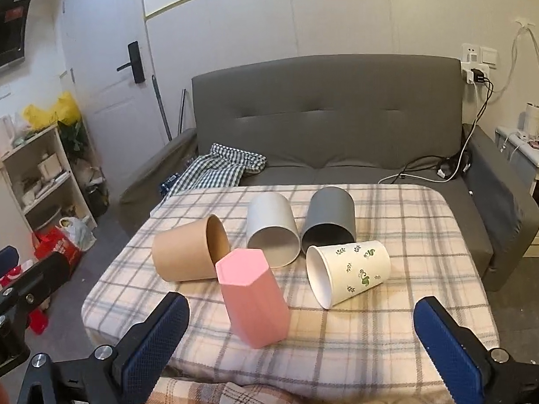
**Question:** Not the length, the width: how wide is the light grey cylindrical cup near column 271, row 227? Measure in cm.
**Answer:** 6.6cm

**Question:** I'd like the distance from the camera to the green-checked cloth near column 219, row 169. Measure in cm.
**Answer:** 107.0cm

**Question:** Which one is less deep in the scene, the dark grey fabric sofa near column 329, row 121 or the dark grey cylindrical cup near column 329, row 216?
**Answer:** The dark grey cylindrical cup

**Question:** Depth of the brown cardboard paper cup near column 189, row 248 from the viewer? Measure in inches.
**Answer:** 12.2in

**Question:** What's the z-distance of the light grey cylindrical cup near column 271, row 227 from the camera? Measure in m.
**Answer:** 0.334m

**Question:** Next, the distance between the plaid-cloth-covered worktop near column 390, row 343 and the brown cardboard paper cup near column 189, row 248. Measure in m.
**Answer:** 0.256m

